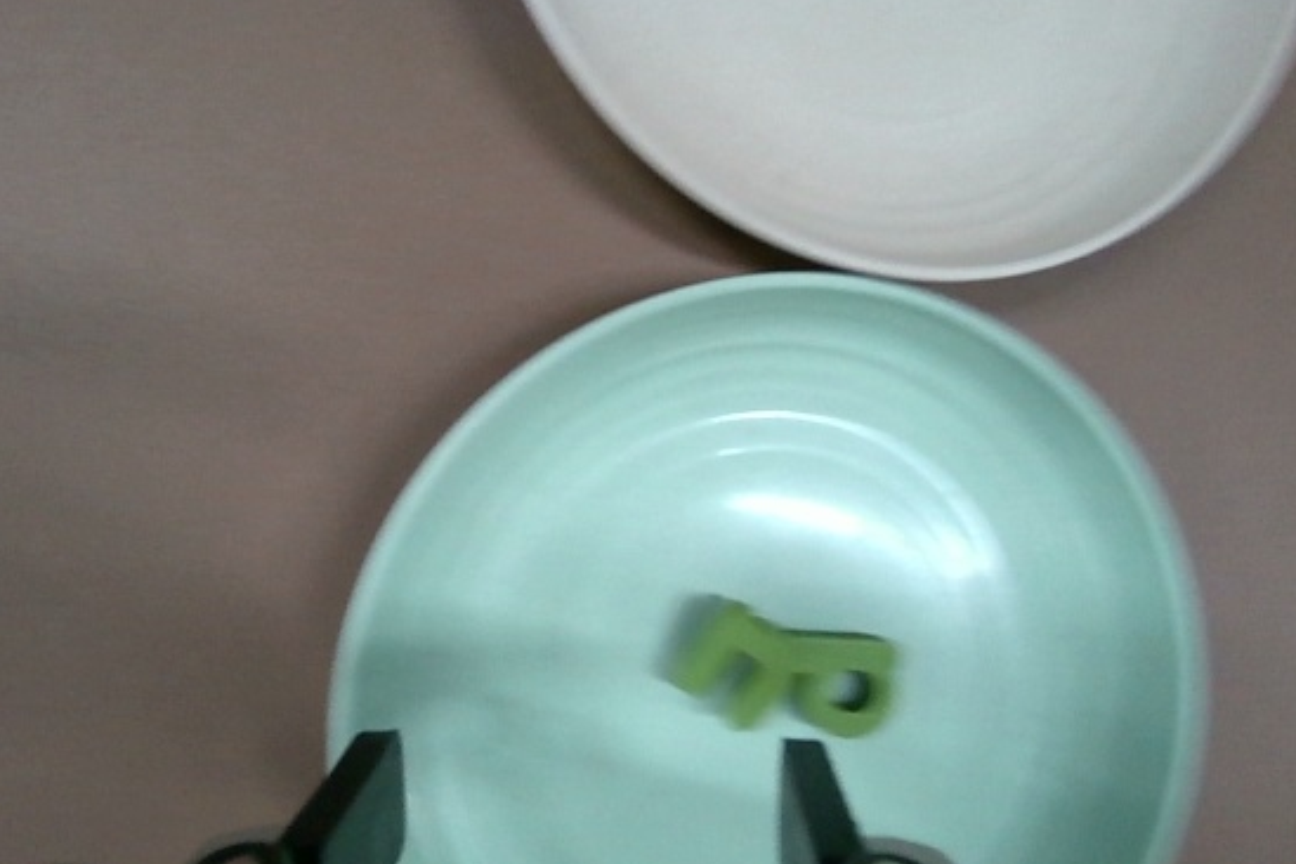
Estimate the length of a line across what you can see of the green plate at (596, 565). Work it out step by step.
Actual size ~ 19.7 cm
Opposite edges: (327, 747), (1175, 531)
Size in the image = sqrt((1175 - 327)**2 + (747 - 531)**2) = 875 px
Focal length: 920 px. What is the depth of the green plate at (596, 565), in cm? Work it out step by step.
Depth = focal length * actual size / size in the image = 920 * 19.7 / 875 = 20.7 cm
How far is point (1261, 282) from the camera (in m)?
0.241
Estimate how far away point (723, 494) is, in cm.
21.9
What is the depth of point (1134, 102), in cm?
21.9
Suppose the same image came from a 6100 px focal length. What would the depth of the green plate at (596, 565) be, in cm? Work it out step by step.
Depth = focal length * actual size / size in the image = 6100 * 19.7 / 875 = 137.3 cm
